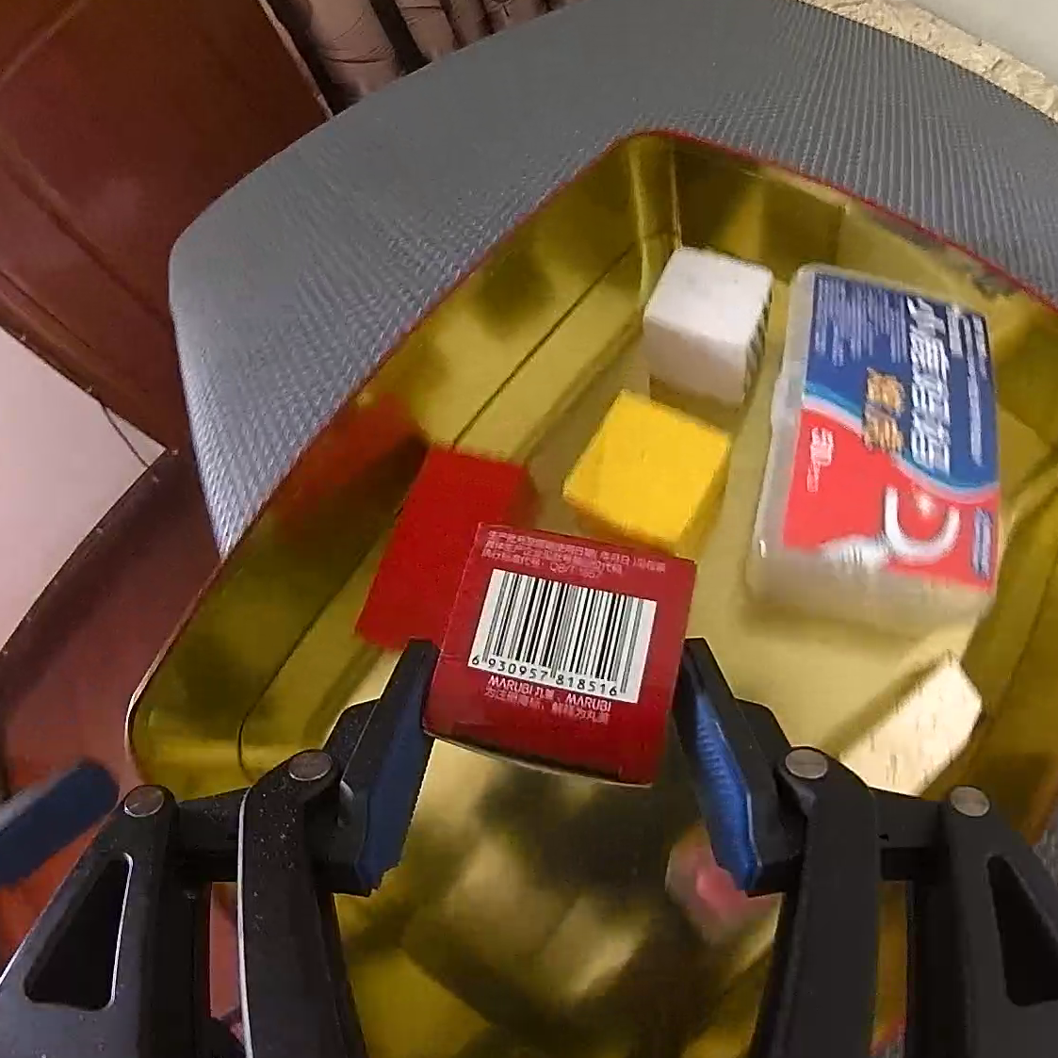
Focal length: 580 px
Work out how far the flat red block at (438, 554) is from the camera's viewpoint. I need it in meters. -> About 0.152 meters.
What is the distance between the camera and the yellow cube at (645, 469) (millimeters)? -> About 132 millimeters.
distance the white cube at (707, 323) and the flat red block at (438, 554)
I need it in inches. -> It comes to 3.7 inches.
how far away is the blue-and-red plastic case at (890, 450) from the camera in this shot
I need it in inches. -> Estimated at 4.5 inches.
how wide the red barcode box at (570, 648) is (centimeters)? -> Roughly 4.4 centimeters.
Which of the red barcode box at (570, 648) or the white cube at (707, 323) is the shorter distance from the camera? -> The red barcode box is closer.
